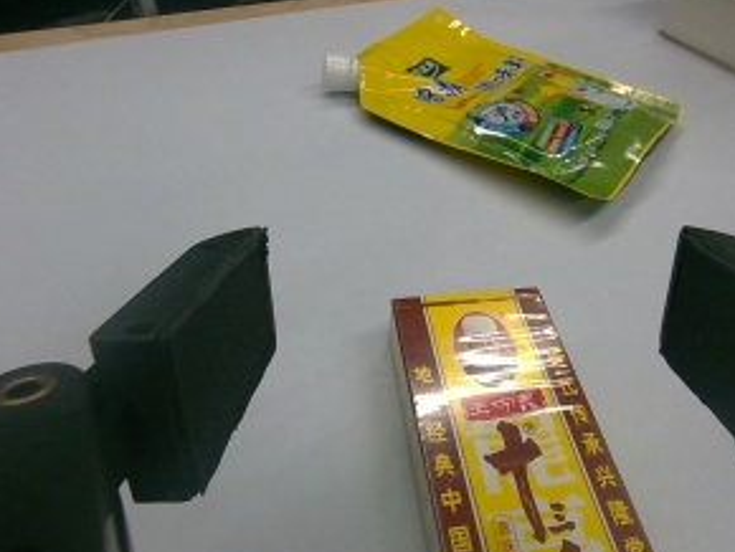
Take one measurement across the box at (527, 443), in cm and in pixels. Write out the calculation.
Real size ~ 6.0 cm
Edges: (416, 465), (598, 430)
Size in pixels = sqrt((598 - 416)**2 + (465 - 430)**2) = 185 px
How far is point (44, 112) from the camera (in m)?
0.31
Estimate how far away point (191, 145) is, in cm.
30.0
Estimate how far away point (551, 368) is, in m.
0.19
